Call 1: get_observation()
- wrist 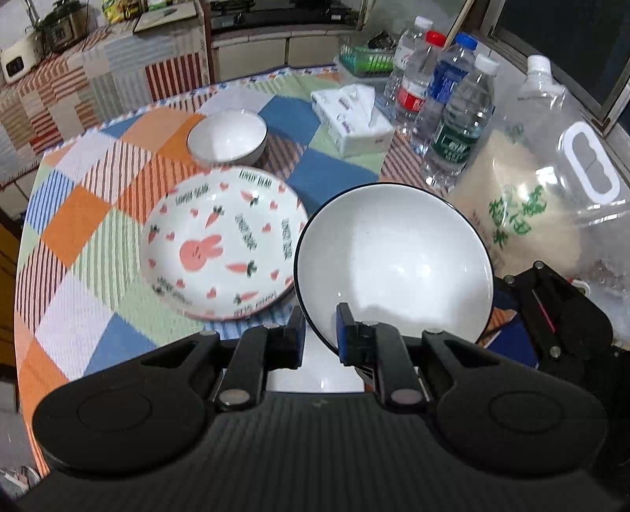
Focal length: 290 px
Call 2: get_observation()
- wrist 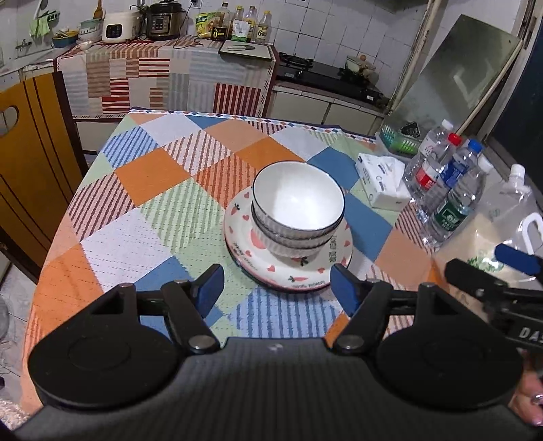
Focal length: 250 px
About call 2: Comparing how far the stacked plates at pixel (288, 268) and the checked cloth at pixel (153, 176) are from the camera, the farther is the checked cloth.
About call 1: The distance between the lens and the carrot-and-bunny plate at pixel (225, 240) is 34.3 centimeters.
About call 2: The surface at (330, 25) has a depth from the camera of 136.7 centimeters.
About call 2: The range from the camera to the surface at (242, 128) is 63.6 centimeters.
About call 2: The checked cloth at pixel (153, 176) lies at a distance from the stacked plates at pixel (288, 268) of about 31.4 centimeters.
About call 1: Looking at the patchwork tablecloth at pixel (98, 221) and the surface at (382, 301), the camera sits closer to the surface at (382, 301).
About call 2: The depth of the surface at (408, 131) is 65.9 centimeters.
